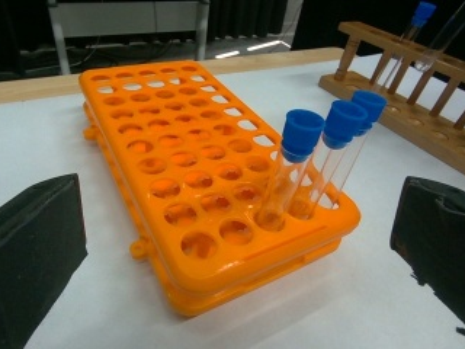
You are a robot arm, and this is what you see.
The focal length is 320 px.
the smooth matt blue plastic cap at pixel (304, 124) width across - 0.014 m
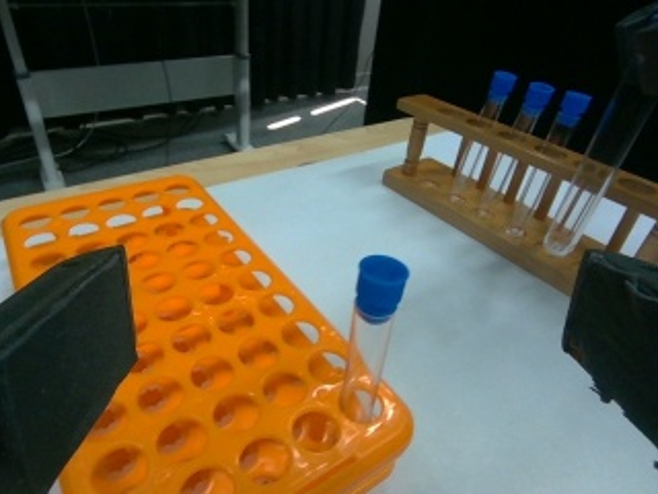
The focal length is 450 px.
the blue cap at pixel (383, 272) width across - 0.014 m
